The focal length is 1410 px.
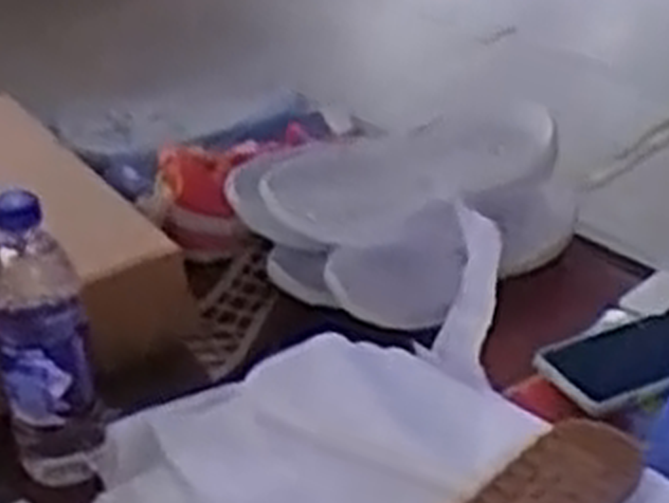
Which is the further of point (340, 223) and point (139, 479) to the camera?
point (340, 223)

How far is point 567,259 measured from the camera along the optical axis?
1.24 metres

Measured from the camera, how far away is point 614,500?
34.93 inches

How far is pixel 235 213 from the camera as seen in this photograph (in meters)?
1.22

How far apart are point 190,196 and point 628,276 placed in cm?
39.2

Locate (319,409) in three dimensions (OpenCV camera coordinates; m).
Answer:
(-0.011, 0.113, 1.008)

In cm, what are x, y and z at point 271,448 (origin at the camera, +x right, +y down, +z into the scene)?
(-4.4, 13.8, 98.8)

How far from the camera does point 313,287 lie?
1165mm

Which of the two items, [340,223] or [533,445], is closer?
[533,445]

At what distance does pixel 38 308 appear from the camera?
3.279ft

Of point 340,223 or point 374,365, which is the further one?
point 340,223

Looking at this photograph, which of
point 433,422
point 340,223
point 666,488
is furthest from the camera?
point 340,223

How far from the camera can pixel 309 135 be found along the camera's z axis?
1.34m

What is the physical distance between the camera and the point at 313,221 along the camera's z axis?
1.18 metres

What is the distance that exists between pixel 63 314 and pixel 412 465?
0.27 meters

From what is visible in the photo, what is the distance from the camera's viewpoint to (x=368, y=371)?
1.04 m

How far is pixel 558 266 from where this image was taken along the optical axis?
1223 millimetres

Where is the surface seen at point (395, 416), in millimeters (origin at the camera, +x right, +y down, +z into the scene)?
(43, 117, 998)

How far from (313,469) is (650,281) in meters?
0.37

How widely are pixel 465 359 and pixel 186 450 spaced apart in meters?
0.22

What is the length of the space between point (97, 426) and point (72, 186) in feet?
0.72

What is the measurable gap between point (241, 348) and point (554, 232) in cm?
30.0

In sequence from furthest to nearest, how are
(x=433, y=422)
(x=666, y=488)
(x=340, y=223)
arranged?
(x=340, y=223) → (x=433, y=422) → (x=666, y=488)
